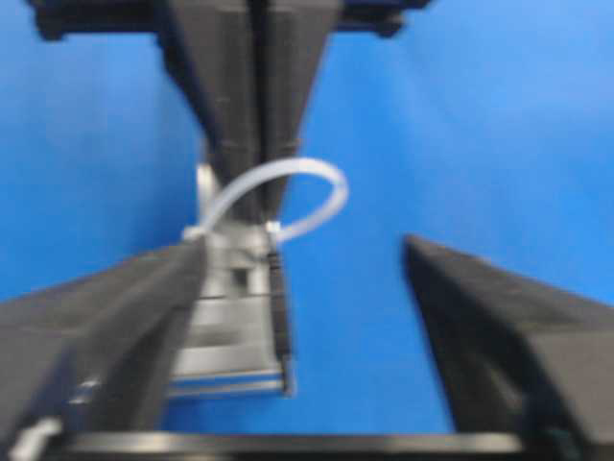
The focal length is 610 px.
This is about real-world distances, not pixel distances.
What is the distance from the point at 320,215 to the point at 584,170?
168 millimetres

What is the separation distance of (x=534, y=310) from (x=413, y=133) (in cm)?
22.9

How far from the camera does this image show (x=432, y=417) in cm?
23.8

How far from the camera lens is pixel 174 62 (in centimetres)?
20.0

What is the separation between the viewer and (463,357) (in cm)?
12.4

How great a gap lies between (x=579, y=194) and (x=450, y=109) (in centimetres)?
7.8

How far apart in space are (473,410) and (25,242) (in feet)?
0.675

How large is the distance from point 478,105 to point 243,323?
187 mm

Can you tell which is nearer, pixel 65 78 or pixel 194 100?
pixel 194 100

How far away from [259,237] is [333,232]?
5.6cm

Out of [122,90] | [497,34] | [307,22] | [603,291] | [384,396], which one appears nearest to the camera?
[307,22]

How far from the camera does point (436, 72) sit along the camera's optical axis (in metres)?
0.337

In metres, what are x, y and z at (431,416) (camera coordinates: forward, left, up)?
(0.238, -0.053, -0.074)

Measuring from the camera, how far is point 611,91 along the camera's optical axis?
0.343m

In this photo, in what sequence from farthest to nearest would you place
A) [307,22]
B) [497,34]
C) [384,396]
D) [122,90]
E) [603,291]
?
1. [497,34]
2. [122,90]
3. [603,291]
4. [384,396]
5. [307,22]

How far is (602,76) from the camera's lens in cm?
34.9

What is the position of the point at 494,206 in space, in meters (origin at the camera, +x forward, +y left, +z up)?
(0.293, -0.095, 0.009)

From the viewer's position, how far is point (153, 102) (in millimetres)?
304

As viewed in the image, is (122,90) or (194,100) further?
(122,90)

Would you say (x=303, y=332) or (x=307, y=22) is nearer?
(x=307, y=22)

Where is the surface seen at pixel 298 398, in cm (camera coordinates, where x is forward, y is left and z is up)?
(23.6, -0.1, -6.6)

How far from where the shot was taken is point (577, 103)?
0.335 metres

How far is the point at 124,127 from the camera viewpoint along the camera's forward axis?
29.5 centimetres
